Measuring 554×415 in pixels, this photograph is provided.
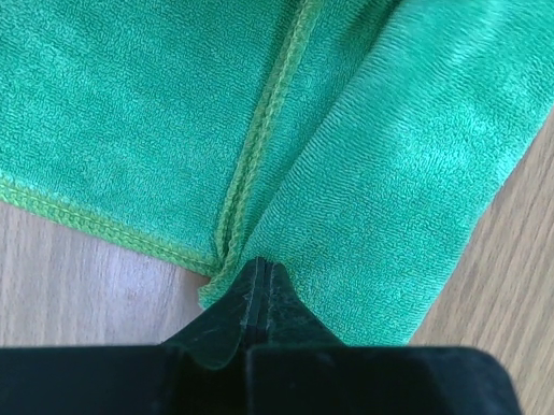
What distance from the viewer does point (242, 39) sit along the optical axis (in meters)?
0.144

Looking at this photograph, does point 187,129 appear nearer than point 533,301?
Yes

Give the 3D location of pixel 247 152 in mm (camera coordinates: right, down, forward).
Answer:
(-10, -20, 151)

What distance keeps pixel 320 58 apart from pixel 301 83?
10mm

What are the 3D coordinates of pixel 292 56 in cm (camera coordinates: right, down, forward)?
(0.5, -5.2, 14.5)

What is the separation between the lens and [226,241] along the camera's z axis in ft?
0.517

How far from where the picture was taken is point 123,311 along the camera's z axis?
163 mm

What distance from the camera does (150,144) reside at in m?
0.147

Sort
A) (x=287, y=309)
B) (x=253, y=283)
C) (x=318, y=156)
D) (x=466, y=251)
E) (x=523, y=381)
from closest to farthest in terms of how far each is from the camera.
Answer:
(x=287, y=309) → (x=253, y=283) → (x=318, y=156) → (x=466, y=251) → (x=523, y=381)

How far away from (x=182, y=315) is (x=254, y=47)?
0.104 metres

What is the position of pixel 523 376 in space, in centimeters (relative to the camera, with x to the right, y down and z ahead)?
(12.3, 8.4, 20.3)

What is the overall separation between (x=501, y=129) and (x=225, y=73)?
0.322ft

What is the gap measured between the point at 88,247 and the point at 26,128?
1.80 inches

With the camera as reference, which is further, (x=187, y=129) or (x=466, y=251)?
(x=466, y=251)

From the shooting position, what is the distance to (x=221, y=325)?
87mm

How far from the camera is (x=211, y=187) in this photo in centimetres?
15.3

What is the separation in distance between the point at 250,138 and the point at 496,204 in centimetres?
11.0

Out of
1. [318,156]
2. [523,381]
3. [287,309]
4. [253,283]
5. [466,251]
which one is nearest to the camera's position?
[287,309]

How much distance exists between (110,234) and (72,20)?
0.233ft

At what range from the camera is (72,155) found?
0.472 ft

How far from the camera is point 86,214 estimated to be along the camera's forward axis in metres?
0.149

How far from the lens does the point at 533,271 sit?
0.189 metres
